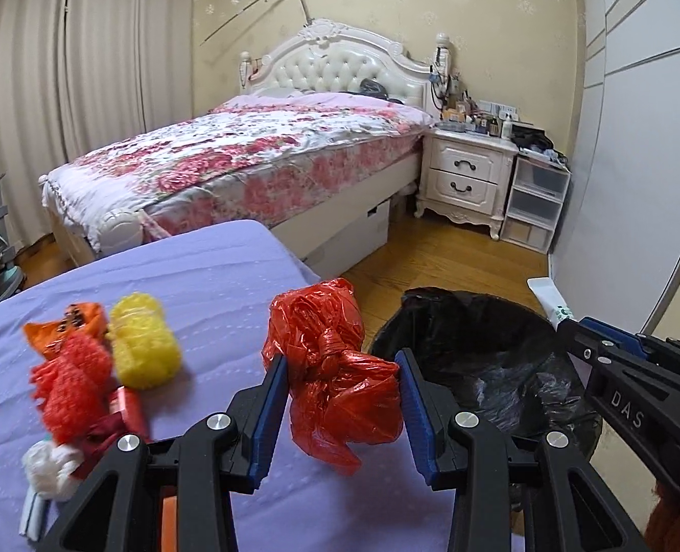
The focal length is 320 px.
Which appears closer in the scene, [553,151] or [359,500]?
[359,500]

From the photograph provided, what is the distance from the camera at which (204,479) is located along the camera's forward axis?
0.172ft

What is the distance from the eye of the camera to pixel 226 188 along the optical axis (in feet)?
2.25

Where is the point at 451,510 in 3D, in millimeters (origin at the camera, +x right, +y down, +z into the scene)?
(58, 122, 121)

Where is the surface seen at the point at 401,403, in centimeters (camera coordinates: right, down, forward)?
(2.2, 4.6, 10.5)

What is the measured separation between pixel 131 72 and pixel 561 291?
348.5cm

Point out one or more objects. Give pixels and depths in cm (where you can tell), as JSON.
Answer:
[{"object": "white nightstand", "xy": [469, 177], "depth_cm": 158.2}, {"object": "white crumpled wad", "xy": [48, 466]}, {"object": "red foam net", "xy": [68, 385]}, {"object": "orange wrapper", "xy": [66, 328]}, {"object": "yellow foam net", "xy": [146, 342]}, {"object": "red plastic bag", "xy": [337, 379], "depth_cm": 11.1}]

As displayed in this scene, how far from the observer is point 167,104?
2.40 meters

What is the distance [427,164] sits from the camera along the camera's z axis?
1.68m

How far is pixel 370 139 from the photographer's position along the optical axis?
45.95 inches

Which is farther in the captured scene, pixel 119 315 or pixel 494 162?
pixel 494 162

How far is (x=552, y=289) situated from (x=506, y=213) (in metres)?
1.67

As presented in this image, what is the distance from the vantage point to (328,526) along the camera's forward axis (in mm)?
119

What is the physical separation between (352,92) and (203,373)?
229.1cm

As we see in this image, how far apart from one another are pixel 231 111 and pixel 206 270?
226.0 cm

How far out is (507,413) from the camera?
13.00 inches

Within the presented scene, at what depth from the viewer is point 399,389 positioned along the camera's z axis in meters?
0.11

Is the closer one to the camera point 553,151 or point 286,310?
point 286,310
